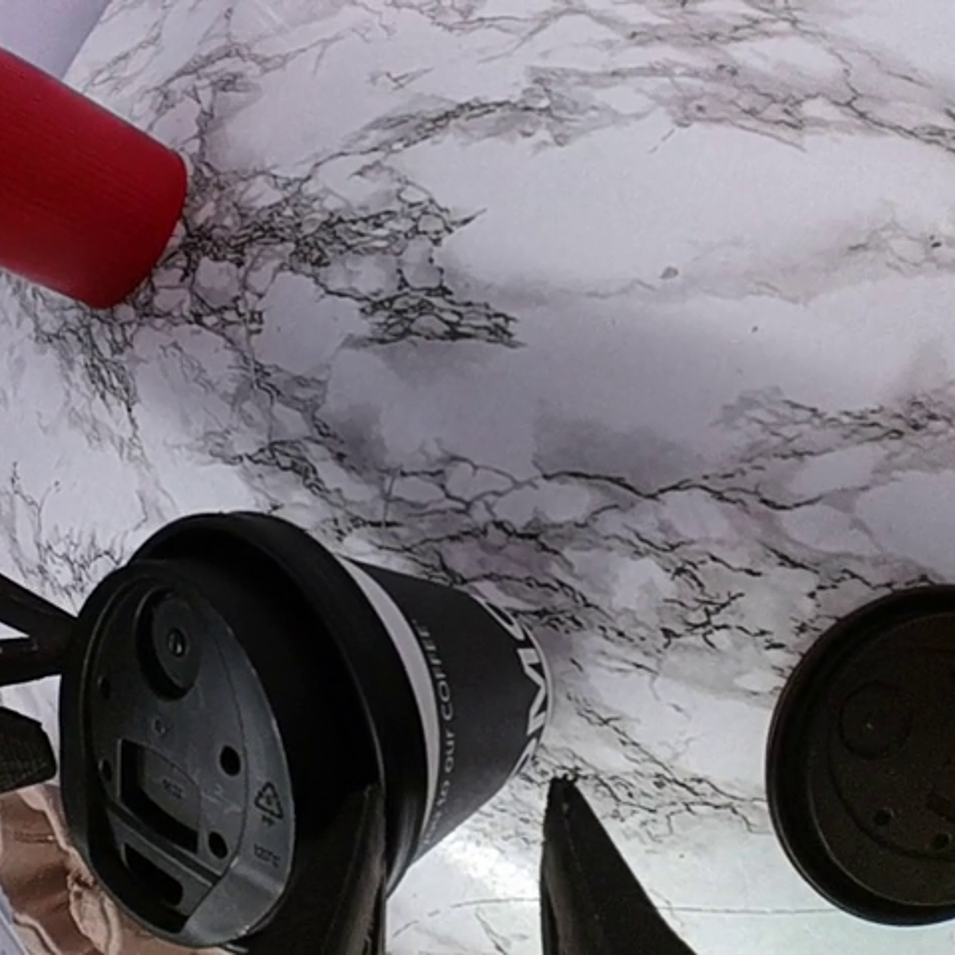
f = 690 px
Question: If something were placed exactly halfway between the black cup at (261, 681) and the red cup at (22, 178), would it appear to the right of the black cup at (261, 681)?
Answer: No.

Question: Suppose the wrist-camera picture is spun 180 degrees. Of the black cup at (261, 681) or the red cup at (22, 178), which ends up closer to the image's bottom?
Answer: The red cup.

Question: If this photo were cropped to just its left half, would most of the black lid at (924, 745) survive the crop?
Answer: No.

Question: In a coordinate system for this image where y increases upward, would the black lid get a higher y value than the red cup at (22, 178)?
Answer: No.

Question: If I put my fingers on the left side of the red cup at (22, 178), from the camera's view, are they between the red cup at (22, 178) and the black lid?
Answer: No.

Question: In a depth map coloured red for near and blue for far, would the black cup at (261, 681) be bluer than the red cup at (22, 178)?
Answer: No.

